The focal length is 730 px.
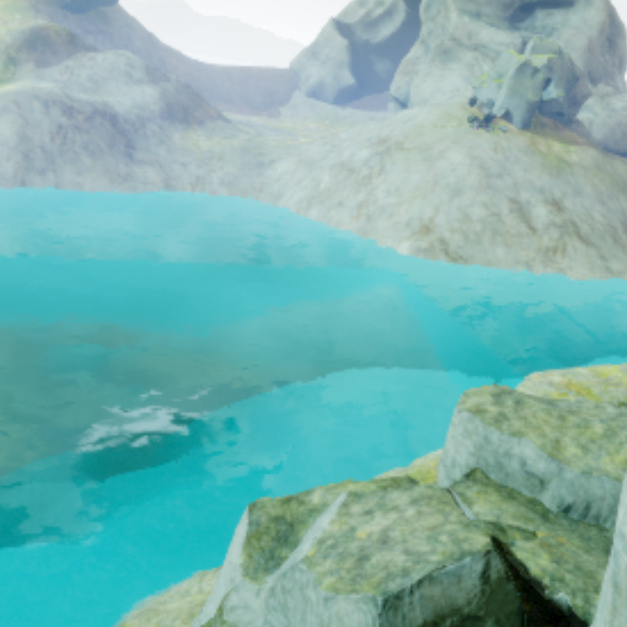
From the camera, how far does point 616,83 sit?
48.5 metres

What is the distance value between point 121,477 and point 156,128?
3146 cm

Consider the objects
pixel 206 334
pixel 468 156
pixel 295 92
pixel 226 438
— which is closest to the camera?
pixel 226 438

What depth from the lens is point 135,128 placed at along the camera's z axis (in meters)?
45.2

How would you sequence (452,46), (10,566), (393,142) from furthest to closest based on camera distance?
1. (452,46)
2. (393,142)
3. (10,566)

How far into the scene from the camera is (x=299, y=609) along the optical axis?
7141mm

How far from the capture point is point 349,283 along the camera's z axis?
1399 inches

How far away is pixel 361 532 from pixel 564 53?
46312mm

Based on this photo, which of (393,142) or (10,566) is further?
(393,142)

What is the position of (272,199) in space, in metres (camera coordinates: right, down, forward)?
(-2.26, -6.98, 43.38)

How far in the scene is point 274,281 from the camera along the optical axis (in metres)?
37.1

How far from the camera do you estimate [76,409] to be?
28311 mm

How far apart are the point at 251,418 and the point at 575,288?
65.3ft

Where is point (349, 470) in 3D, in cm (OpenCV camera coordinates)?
(101, 378, 1853)

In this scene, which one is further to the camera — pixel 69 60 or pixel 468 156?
pixel 69 60

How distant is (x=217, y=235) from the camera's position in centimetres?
4140

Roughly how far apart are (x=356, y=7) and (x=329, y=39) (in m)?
5.50

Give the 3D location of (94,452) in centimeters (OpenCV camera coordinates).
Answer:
(-662, 414, 2409)

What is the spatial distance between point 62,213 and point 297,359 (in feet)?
50.9

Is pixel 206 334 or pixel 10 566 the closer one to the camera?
pixel 10 566

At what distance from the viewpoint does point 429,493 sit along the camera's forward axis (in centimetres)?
754

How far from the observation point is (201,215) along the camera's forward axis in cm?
4251

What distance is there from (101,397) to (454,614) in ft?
78.1
